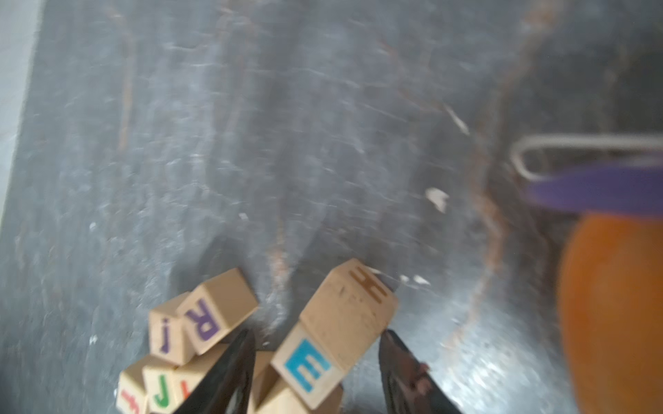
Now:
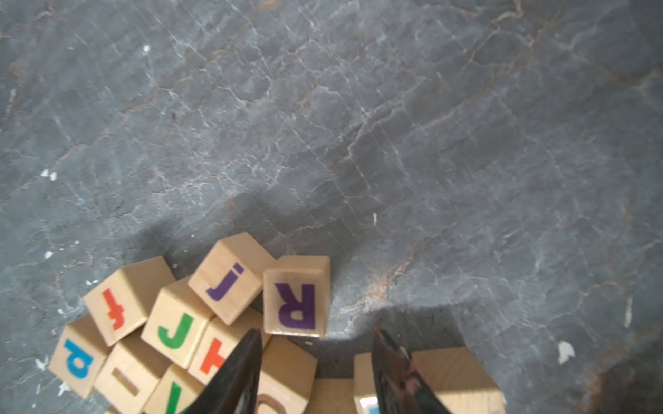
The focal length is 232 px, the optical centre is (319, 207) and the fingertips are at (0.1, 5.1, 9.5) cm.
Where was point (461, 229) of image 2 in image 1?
[294, 174]
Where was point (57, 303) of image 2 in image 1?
out of view
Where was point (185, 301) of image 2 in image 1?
[155, 366]
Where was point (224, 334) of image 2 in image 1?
[185, 373]
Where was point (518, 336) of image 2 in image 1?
[393, 218]
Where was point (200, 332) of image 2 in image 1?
[173, 381]
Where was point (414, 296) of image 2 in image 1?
[302, 250]
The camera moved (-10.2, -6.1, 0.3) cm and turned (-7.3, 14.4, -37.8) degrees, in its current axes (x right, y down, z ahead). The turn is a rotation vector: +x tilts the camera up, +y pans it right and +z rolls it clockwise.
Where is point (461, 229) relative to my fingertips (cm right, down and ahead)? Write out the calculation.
Same point in image 1: (294, 174)
Lens distortion: small
Without the rotation = (294, 174) rotated by (7.3, -14.4, 37.8) degrees = (273, 114)
Parallax in x = 273 - 461 = -188 px
Pixels from centre = 273 - 319 = -46 px
Depth = (focal length * move right - pixels from centre * move ahead) / parallax = (232 * (-10.2) - (-46) * 0.3) / (-188) = (-2366.4 - (-13.8)) / (-188) = -2352.6 / (-188) = 12.5 cm
Right of the camera = (x - centre x) * depth / focal length = (461 - 319) * 12.5 / 232 = 7.7 cm
Down from the camera = (y - centre y) * depth / focal length = (229 - 207) * 12.5 / 232 = 1.2 cm
Offset = (right, down, depth) - fingertips = (7.7, 1.2, 12.5) - (0.1, 5.1, 9.5) = (7.6, -3.9, 3.0) cm
Would the fingertips close on that exact spot? no
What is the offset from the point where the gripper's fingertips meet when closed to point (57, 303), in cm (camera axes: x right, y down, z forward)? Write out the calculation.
Same point in image 1: out of view, so can't triangulate
Estimated depth ~ 16.6 cm
Right of the camera ~ -18.8 cm
Down from the camera ~ 6.4 cm
Offset = (right, down, depth) - fingertips = (-18.8, 6.4, 16.6) - (0.1, 5.1, 9.5) = (-18.9, 1.3, 7.1) cm
Would the fingertips close on that exact spot? no
